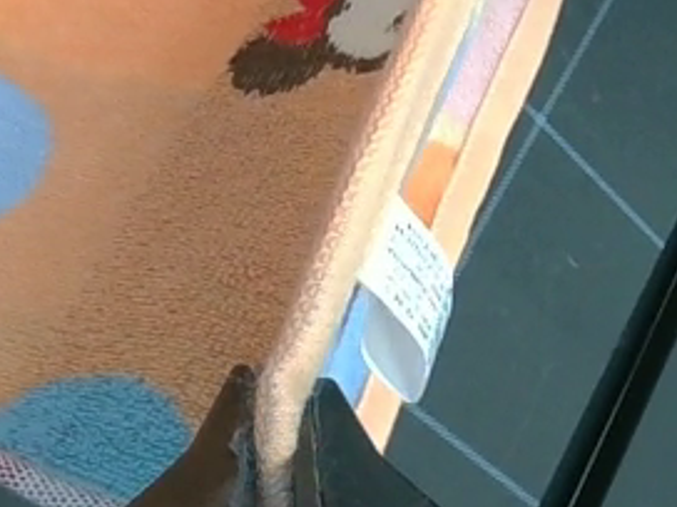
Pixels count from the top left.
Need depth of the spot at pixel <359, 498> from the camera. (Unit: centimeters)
9.4
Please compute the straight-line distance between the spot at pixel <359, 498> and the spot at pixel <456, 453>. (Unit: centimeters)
22.2
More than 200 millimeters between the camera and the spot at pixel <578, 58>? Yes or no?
Yes
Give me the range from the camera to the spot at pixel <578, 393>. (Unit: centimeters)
33.7
